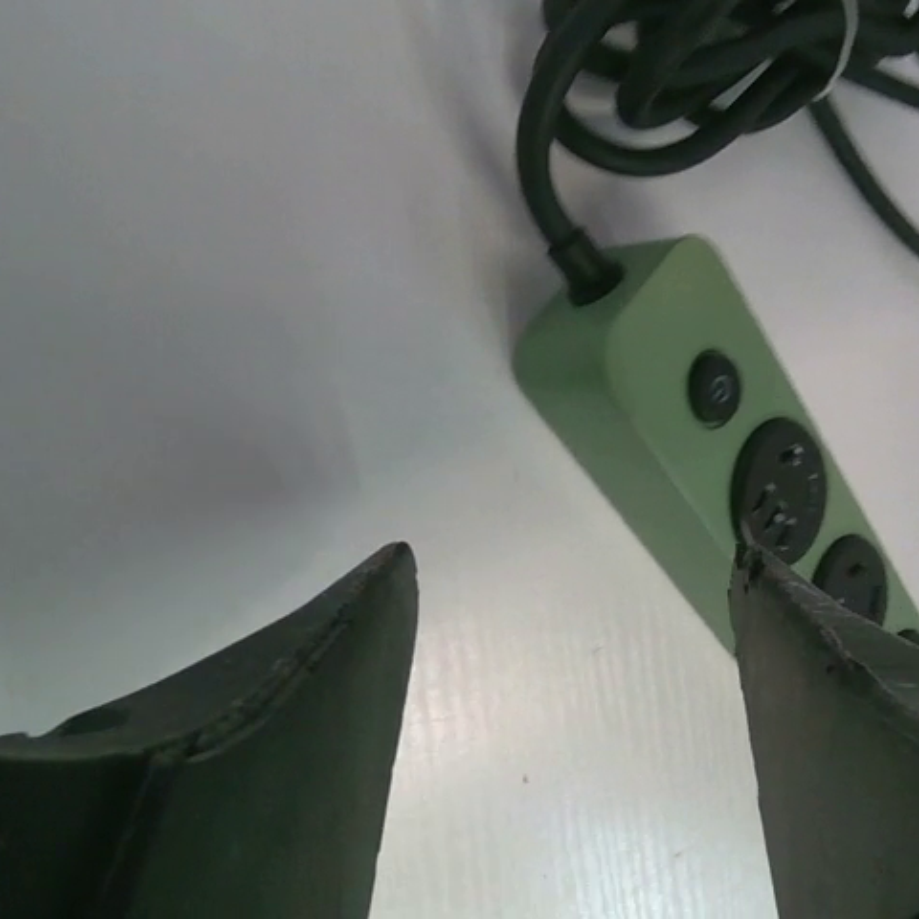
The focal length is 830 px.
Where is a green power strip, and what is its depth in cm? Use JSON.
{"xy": [646, 368], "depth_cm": 17.4}
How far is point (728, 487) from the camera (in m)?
0.19
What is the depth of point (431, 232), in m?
0.17
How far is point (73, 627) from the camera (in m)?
0.13
